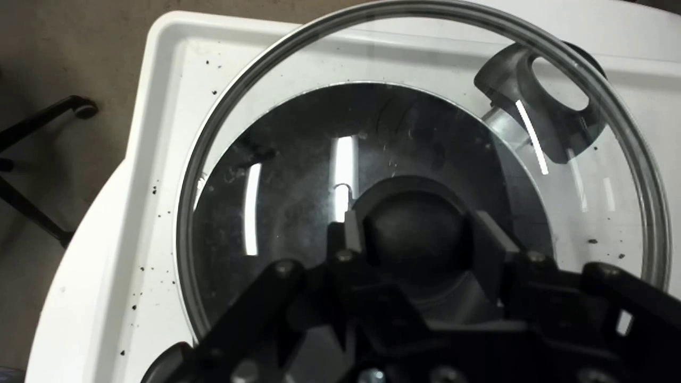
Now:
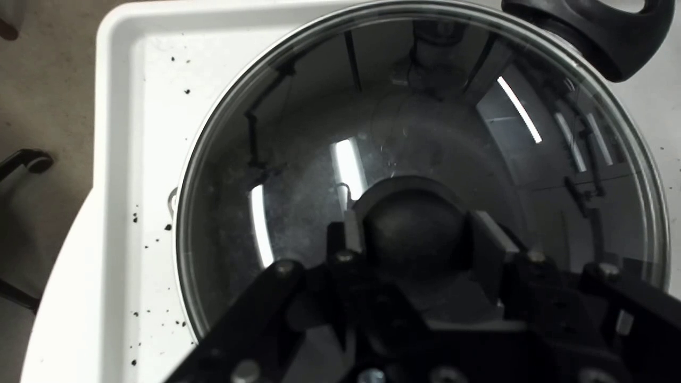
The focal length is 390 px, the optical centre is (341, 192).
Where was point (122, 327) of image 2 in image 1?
[129, 278]
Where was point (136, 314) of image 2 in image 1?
[142, 268]
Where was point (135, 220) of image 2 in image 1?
[154, 192]
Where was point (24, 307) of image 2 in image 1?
[53, 237]
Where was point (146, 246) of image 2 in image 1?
[159, 215]
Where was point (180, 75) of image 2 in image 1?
[210, 77]
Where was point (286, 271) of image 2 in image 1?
on the gripper
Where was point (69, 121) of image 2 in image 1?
[118, 76]
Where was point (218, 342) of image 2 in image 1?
on the gripper
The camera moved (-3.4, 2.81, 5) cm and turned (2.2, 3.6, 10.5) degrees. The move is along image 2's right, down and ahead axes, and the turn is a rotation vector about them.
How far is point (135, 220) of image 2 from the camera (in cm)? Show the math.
Same point in image 1: (154, 192)
Lens distortion: small
With the camera's turn undone = (154, 192) rotated by (-2.2, -3.6, -10.5) degrees = (127, 245)
Disparity in y = 245 - 220 = 25 px
Pixels from centre = 245 - 192 = 53 px
Depth = (focal length · move down - pixels from centre · move ahead) / disparity = (390 · 2.81 - 53 · 5) / 25 = (1095.9 - 265) / 25 = 830.9 / 25 = 33.2 cm
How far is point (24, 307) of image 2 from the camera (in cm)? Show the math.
Same point in image 1: (53, 237)
Lens distortion: small
With the camera's turn undone = (53, 237) rotated by (-2.2, -3.6, -10.5) degrees = (26, 312)
Disparity in y = 312 - 307 = 5 px, too small to triangulate
Depth by eye ≈ 104.4 cm
